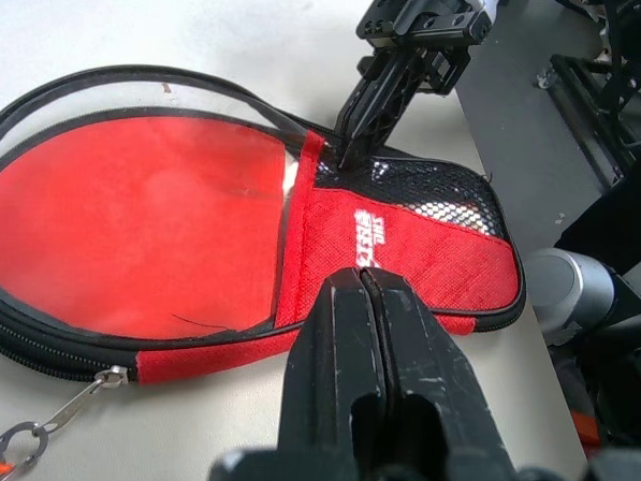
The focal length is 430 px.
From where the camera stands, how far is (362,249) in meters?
0.220

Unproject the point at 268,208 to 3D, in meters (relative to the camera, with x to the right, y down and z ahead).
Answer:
(-0.028, -0.017, 0.235)

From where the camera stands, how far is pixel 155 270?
0.199 m

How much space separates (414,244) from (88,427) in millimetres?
172

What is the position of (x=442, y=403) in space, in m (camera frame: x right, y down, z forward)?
(0.017, 0.023, 0.058)

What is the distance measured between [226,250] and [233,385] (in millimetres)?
66

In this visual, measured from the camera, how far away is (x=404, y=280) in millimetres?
83

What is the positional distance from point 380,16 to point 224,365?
20.4 cm

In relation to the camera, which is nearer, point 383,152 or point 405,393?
point 405,393

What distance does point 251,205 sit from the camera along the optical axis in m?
0.235

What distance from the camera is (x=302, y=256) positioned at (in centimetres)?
21.0

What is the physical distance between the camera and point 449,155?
311 mm

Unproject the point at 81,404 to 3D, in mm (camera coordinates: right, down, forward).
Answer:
(-96, 66, 168)

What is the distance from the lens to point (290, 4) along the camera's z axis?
44.4 centimetres

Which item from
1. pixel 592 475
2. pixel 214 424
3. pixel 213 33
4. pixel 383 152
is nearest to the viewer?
pixel 592 475

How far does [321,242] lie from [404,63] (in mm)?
111

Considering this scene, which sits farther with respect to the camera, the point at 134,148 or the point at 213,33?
the point at 213,33

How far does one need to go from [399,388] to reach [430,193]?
0.722 feet

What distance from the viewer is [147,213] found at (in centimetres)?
21.9

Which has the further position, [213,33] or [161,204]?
[213,33]

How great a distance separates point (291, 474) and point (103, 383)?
14.6cm

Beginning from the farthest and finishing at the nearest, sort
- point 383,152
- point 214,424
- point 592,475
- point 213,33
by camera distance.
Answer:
point 213,33 > point 383,152 > point 214,424 > point 592,475

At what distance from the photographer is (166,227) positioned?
21.7 centimetres
